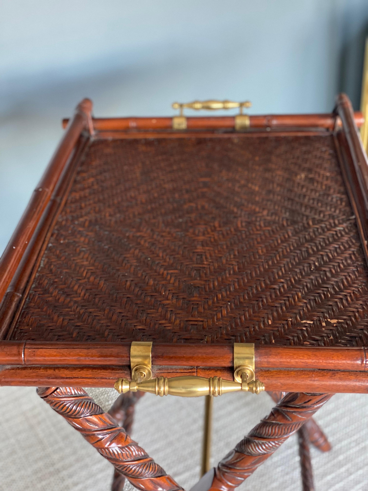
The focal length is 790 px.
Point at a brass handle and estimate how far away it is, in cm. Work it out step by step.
Position in the image: (188, 385)
Edge pixels: (114, 385), (263, 387)
Span in the image = sqrt((263 - 114)^2 + (387 - 385)^2) = 149 px
Actual span ≈ 13.8 cm
Depth = focal length * actual span / span in the image = 790 * 13.8 / 149 = 73.2 cm
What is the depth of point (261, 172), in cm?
97.8
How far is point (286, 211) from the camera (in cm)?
91.5
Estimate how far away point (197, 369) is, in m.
0.753
